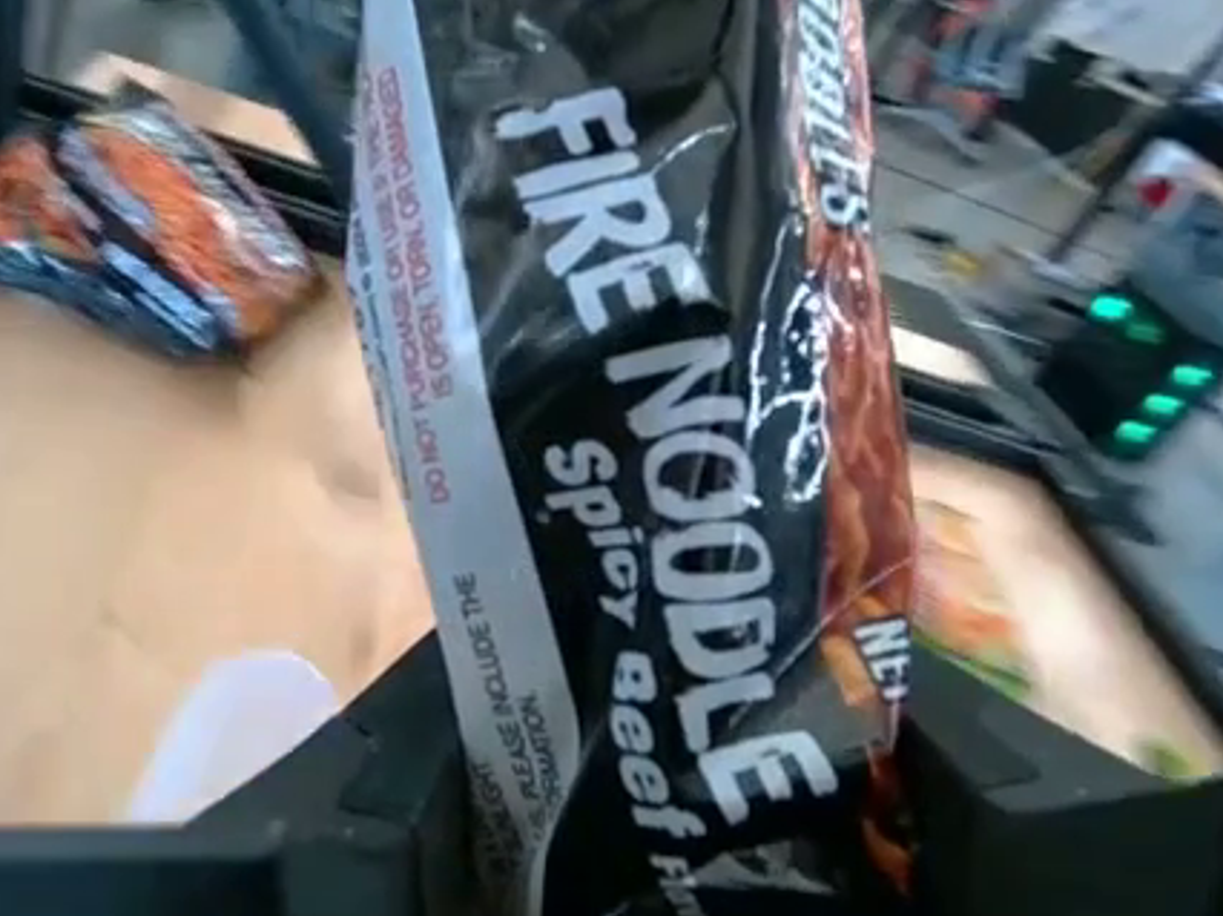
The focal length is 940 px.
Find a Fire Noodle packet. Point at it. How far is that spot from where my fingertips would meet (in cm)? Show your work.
Where the fingertips would meet: pixel (612, 641), depth ≈ 10.9 cm
Fire Noodle packet: pixel (615, 271), depth ≈ 6.6 cm
Forward = object depth - fingertip depth = 6.6 - 10.9 = -4.3 cm
Right of the fingertips ≈ -0.4 cm
Down from the fingertips ≈ -3.3 cm
Straight-line distance = √(forward² + right² + down²) = √((-4.3)² + (-0.4)² + (-3.3)²) = 5.4 cm
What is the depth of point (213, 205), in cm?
42.5
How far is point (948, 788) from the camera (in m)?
0.063
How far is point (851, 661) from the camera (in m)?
0.069
